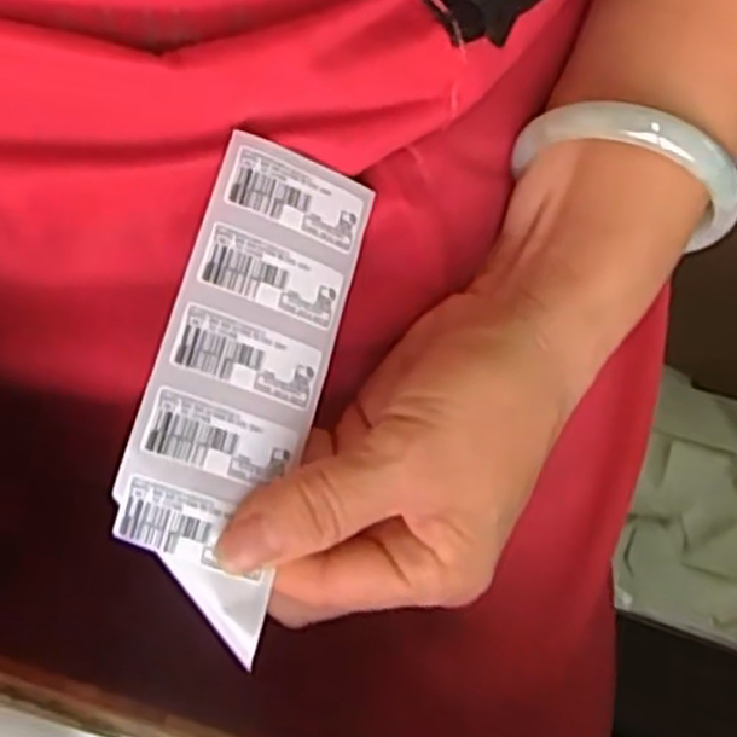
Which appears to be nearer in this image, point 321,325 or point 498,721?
point 321,325

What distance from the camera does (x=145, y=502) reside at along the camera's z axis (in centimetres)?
26.9

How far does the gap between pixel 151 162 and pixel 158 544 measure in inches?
4.38

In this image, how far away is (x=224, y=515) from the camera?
27.3 centimetres

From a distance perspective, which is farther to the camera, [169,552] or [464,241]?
[464,241]

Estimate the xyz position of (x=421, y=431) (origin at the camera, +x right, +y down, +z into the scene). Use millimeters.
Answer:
(14, 17, 264)

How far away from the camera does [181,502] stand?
0.270 meters

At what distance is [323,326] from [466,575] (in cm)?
8.3

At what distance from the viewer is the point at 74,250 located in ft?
0.950

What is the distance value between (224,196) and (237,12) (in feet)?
0.176

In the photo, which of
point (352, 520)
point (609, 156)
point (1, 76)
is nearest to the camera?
point (1, 76)

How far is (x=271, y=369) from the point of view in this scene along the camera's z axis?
11.15 inches

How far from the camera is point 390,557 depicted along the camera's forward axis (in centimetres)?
28.7

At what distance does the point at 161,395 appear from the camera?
27.0cm

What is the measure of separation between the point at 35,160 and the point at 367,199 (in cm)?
10.4

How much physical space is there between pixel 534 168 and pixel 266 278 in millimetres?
98

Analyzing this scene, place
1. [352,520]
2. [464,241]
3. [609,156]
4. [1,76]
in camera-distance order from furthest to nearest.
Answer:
[464,241], [609,156], [352,520], [1,76]

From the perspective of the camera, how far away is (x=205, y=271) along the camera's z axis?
27.7 cm

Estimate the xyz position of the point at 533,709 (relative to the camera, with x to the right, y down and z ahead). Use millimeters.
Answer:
(55, 115, 346)

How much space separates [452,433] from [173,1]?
14.0cm

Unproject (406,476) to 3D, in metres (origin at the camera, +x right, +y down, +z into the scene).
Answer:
(0.010, 0.028, 0.263)

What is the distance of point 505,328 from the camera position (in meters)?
0.284

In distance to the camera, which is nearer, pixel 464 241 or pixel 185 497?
pixel 185 497
